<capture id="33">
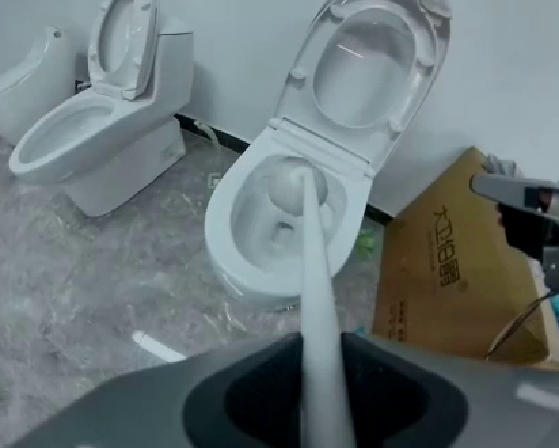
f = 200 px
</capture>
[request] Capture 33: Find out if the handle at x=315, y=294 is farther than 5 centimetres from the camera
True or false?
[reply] true
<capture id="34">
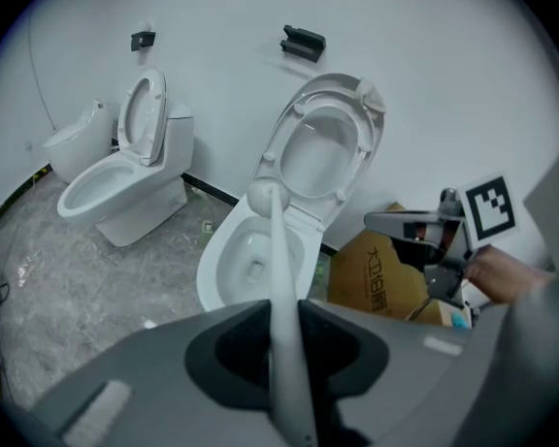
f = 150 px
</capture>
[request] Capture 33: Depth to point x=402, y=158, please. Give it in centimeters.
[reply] 79.8
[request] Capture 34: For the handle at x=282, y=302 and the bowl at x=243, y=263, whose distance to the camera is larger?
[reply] bowl
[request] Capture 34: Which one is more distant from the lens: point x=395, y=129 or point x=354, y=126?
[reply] point x=395, y=129
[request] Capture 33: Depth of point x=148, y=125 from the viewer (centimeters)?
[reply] 73.7
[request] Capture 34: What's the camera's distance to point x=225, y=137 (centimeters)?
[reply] 78.6
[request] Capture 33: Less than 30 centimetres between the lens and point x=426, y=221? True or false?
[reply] false
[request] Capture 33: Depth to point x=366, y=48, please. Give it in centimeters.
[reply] 43.6
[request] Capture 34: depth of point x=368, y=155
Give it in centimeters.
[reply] 42.6
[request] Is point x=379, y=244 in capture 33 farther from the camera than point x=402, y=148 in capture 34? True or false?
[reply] true
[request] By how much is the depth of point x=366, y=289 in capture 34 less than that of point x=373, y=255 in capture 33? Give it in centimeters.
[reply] 36.3
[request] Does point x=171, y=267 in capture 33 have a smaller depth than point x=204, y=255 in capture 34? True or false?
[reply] false
